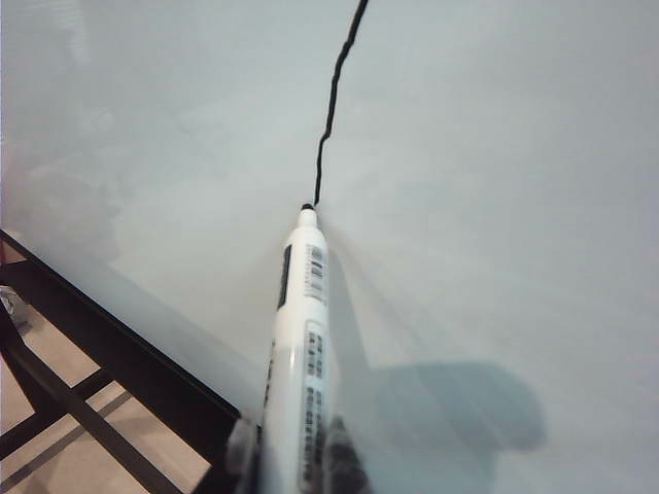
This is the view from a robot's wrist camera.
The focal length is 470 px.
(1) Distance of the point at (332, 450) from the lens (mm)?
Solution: Somewhere near 86 mm.
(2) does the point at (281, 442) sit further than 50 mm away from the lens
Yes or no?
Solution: Yes.
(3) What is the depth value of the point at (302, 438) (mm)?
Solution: 95 mm from the camera.
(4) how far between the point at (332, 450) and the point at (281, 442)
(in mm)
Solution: roughly 12 mm
